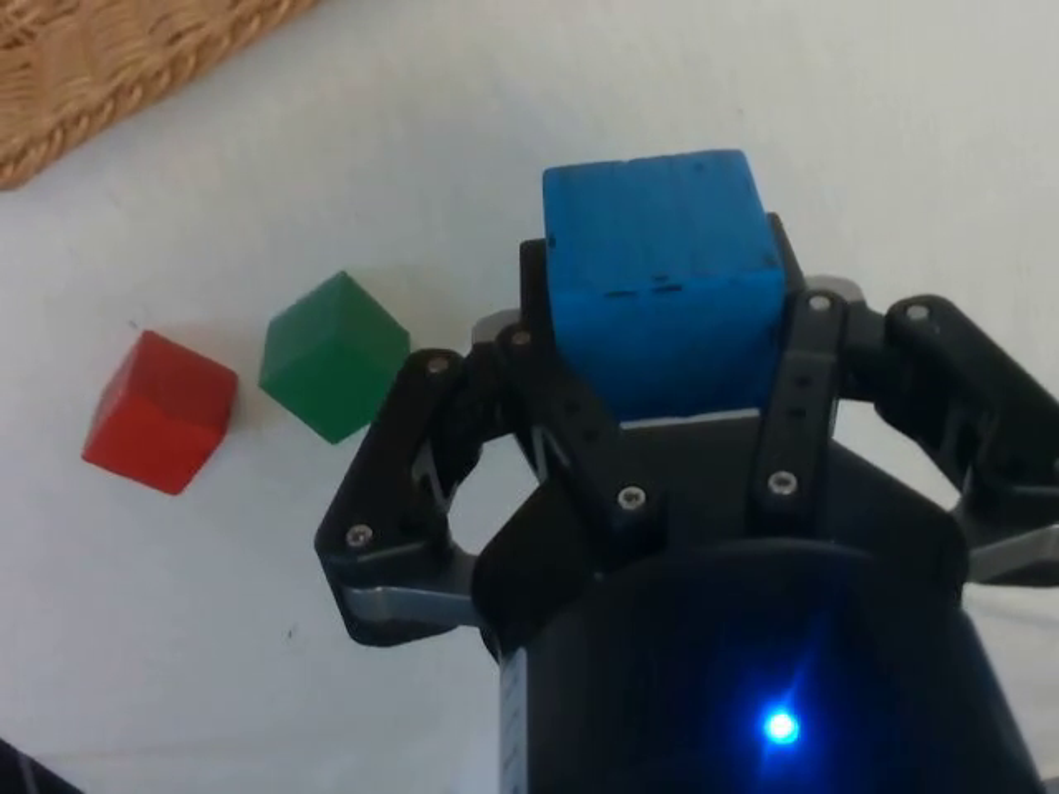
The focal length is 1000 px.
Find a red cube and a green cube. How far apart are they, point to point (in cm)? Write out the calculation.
Red cube: pixel (159, 422), depth ≈ 46.3 cm
Green cube: pixel (336, 351), depth ≈ 44.6 cm
Gap across the image ≈ 9.0 cm
Depth gap = 46.3 − 44.6 = 1.7 cm
Straight-line distance = √(gap across the image² + depth gap²) = √(9.0² + 1.7²) = 9.2 cm
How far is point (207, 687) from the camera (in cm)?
68.1
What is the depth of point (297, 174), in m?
0.444
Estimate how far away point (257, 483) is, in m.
0.562
